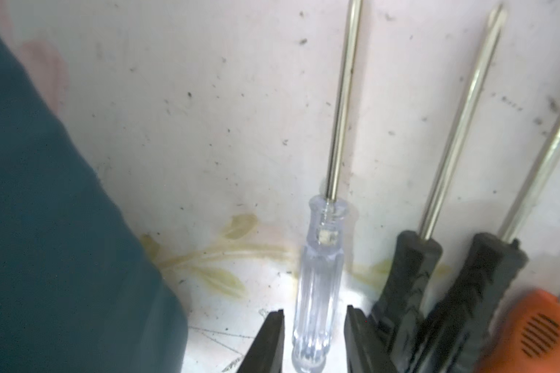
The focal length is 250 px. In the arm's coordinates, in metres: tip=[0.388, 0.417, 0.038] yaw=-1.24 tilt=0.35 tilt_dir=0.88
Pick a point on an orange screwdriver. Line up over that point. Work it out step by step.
Orange screwdriver: at (546, 331)
Going straight down, the gripper lands at: (317, 308)
Gap right in the picture: about 0.078 m
Gap up in the picture: about 0.008 m, after correcting for the viewing angle (in raw pixels, the point is below the landing spot)
Picture right, in the arm's axes = (cos(yaw), sin(yaw)) = (cos(-1.24), sin(-1.24)) = (0.325, -0.946)
Picture up, in the arm's axes = (-sin(yaw), cos(yaw)) = (0.946, 0.325)
Move = gap right * picture right + gap up * picture up = 0.078 * (0.325, -0.946) + 0.008 * (0.946, 0.325) = (0.033, -0.071) m
Goal = tip + move = (0.388, 0.417) + (0.033, -0.071) = (0.421, 0.346) m
Length of the move = sqrt(0.033^2 + (-0.071)^2) = 0.078 m
Lined up to begin with (within 0.02 m)? 0.078 >= 0.02, so no
